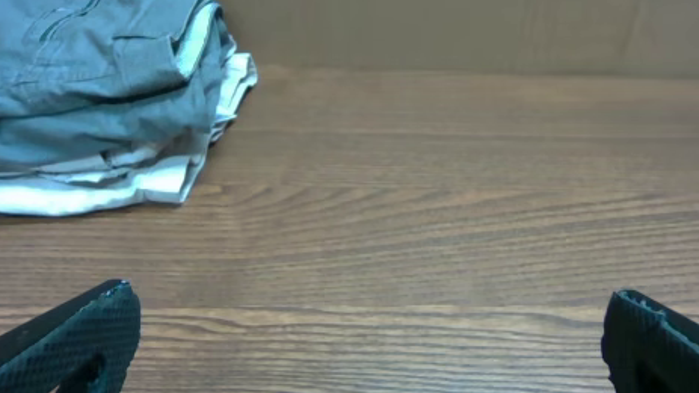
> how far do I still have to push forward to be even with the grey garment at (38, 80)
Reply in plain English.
Only counting the approach direction, the grey garment at (38, 80) is forward of the fingertip plane by 24.9 centimetres.
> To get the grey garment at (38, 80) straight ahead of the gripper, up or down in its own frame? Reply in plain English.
In the gripper frame, the vertical direction toward the grey garment at (38, 80) is down.
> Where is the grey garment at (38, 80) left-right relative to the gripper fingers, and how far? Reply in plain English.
The lateral offset of the grey garment at (38, 80) from the gripper fingertips is 23.4 centimetres to the left.
